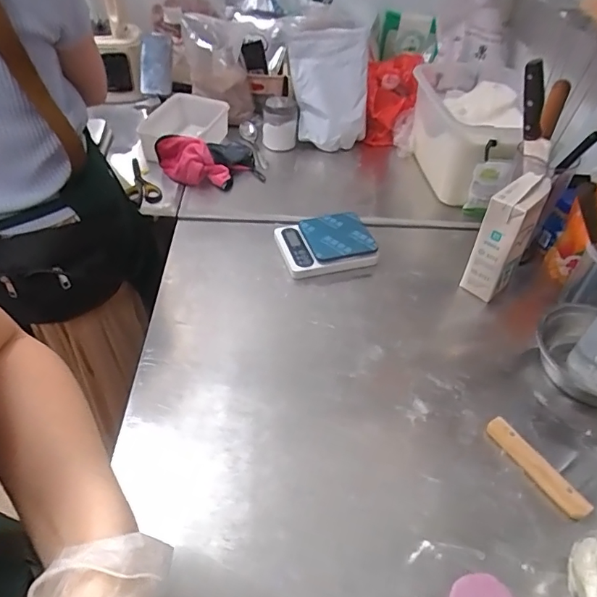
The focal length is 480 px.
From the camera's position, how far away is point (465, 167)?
1.020 metres

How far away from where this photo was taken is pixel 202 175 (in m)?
1.068

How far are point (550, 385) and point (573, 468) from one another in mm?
176

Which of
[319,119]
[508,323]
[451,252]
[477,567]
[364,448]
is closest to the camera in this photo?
[477,567]

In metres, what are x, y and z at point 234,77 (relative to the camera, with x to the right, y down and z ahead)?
(-0.172, -0.590, 1.273)

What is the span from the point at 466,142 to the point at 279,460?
0.702 metres

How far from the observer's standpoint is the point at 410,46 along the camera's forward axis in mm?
1327

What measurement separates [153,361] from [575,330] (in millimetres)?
676

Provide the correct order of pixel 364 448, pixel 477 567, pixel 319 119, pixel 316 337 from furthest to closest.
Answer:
pixel 319 119 > pixel 316 337 > pixel 364 448 > pixel 477 567

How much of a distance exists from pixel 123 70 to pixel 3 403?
1.225 metres

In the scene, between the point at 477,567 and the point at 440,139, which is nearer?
the point at 477,567

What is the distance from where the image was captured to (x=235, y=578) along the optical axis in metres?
0.528

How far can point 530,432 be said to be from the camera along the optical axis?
66.9 centimetres

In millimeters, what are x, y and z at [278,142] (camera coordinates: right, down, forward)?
(-50, -389, 1187)

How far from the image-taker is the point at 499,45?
1.160m

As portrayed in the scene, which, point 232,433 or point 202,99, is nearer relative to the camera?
point 232,433

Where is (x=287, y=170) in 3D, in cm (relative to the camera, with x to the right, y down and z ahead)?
(-2.8, -31.9, 118.5)

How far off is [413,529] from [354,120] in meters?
0.903

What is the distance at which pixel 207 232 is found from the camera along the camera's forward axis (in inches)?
37.56

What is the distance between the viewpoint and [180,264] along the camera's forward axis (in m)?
0.895

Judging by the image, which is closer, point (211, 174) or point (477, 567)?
point (477, 567)

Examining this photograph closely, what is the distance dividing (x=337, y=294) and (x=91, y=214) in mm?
447

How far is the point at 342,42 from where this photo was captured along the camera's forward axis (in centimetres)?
110.9
